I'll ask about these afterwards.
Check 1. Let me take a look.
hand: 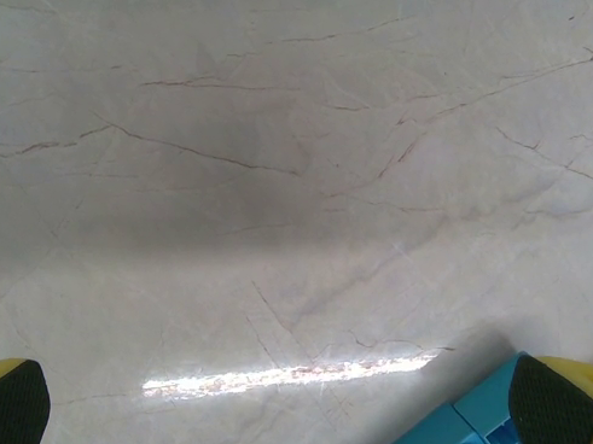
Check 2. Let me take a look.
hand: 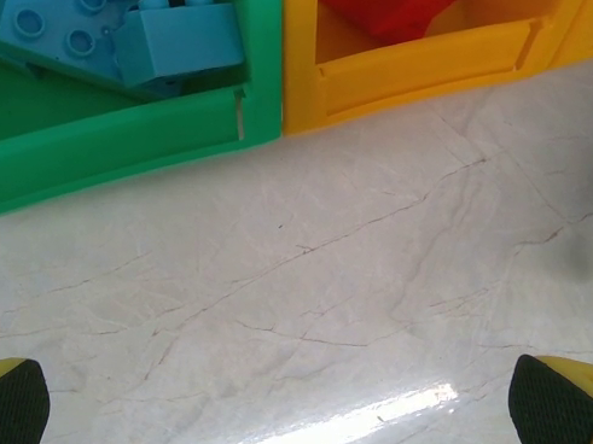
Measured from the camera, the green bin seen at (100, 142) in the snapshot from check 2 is 15 centimeters away.
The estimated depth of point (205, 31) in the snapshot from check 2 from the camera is 14 centimeters.
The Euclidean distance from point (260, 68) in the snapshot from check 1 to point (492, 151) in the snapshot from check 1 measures 8 centimeters.
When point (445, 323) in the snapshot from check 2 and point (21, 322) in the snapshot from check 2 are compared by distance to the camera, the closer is point (21, 322) in the snapshot from check 2.
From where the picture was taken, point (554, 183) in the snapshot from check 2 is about 24 centimeters away.
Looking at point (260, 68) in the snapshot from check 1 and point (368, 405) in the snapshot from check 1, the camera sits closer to point (260, 68) in the snapshot from check 1.
